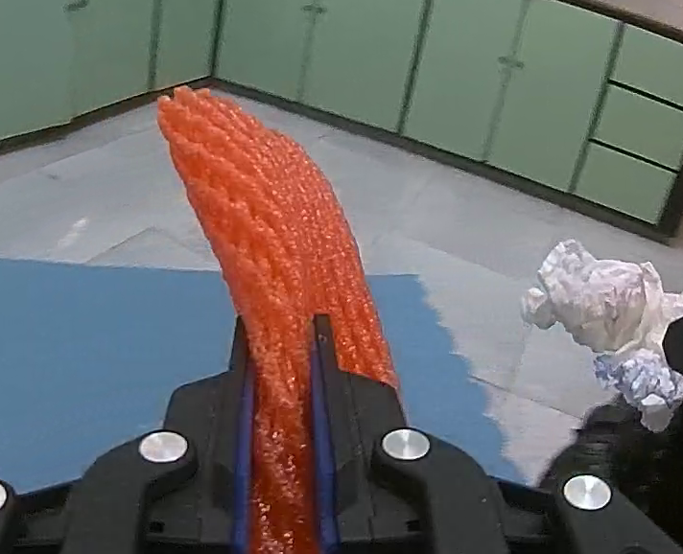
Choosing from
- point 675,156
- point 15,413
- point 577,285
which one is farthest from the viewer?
point 675,156

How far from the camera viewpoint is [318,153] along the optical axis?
2.103 m

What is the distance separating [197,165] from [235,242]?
0.078 feet

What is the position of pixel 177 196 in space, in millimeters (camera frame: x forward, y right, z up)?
(1647, -472, 229)

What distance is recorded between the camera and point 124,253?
1359 millimetres

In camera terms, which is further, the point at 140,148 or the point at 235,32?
the point at 235,32

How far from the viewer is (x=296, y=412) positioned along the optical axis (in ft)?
0.343

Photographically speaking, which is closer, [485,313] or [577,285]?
[577,285]

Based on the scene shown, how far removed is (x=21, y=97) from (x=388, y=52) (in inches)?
52.92

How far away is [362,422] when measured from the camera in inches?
3.60

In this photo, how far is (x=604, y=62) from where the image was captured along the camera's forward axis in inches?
71.41

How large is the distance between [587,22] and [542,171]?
1.886ft

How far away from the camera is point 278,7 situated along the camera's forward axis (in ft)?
7.273

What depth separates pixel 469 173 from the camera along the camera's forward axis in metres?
2.219

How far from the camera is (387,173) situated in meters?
2.045

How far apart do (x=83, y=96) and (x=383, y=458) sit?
2.065m

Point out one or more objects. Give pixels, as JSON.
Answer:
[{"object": "orange foam net", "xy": [290, 295]}]

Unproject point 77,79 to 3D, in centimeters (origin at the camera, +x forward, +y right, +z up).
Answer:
(176.3, -89.2, 65.3)
